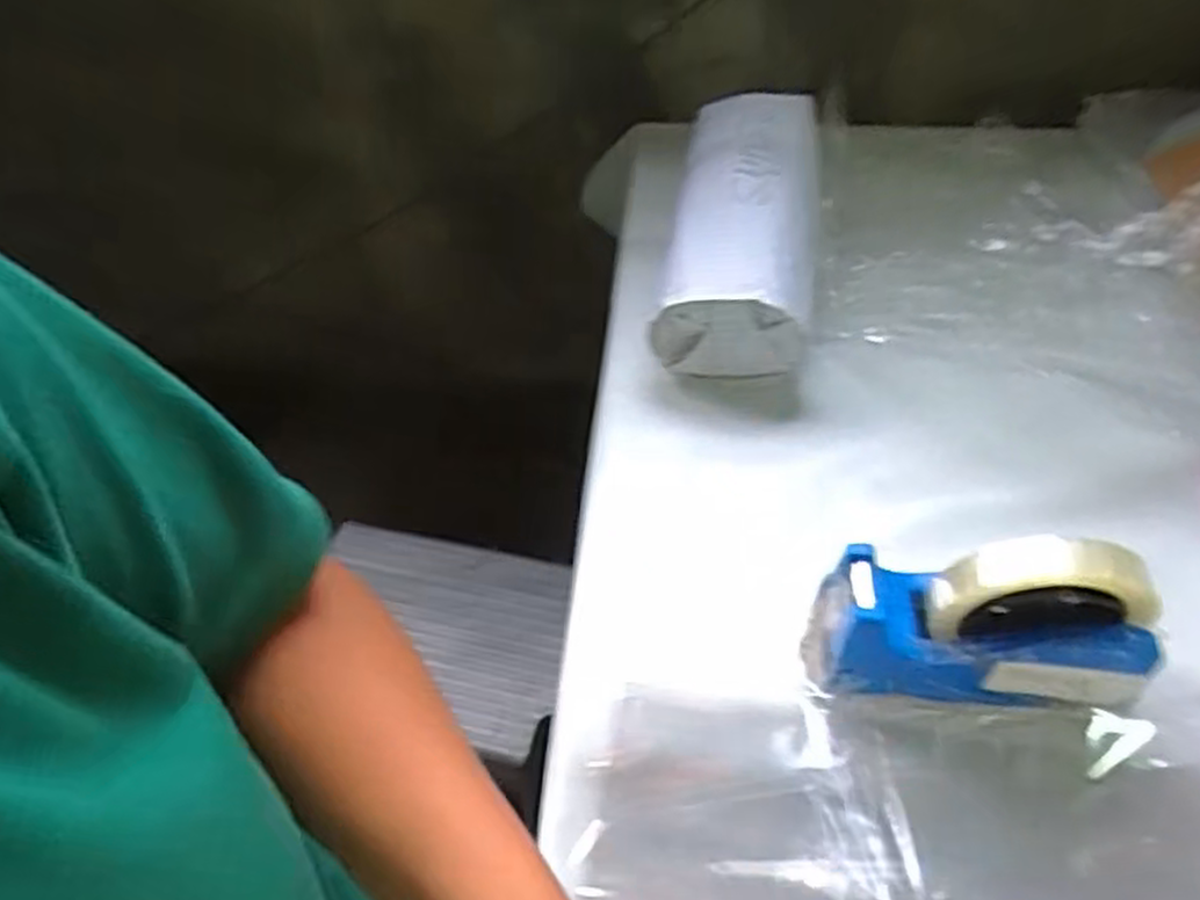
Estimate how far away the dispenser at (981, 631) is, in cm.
43.5
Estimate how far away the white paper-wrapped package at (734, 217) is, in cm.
66.2
